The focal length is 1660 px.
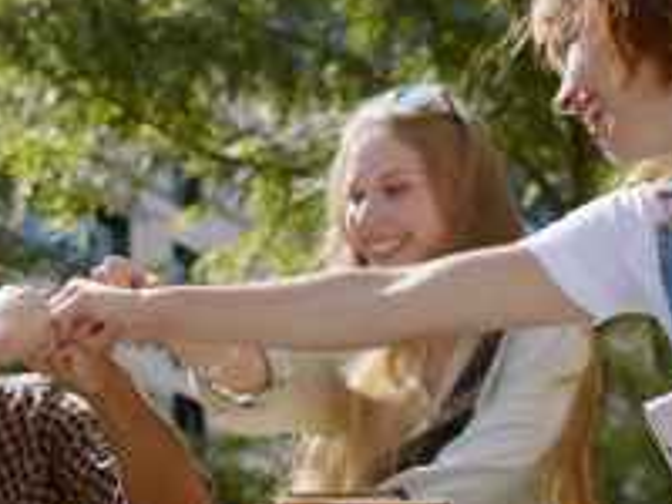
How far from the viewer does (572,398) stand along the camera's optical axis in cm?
348

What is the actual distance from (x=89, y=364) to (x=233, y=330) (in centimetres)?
44

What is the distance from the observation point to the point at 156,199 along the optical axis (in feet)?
72.8

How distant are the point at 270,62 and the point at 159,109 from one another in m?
0.62

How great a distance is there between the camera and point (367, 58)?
28.5 ft

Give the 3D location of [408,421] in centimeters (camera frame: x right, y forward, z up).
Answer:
(15, 355, -36)

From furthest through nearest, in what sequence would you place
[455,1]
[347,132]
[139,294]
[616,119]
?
[455,1], [347,132], [139,294], [616,119]

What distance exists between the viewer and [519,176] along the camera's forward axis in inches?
349

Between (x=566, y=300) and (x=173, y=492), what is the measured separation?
1.04m

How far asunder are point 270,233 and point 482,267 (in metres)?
5.98

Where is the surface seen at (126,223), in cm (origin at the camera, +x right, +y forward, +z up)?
(-257, 2034, 36)

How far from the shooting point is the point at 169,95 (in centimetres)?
871

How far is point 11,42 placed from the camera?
8671 millimetres

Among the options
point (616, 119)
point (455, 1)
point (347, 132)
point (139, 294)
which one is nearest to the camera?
point (616, 119)

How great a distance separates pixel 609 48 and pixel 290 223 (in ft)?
20.3

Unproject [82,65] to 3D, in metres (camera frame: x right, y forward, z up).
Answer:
(-1.31, 8.60, 0.97)

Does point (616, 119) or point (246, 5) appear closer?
point (616, 119)

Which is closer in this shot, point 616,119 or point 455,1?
point 616,119

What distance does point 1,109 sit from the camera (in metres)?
8.86

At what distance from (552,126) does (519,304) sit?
5.65m

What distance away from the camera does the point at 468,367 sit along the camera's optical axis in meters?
3.55

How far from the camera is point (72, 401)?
3.91 m
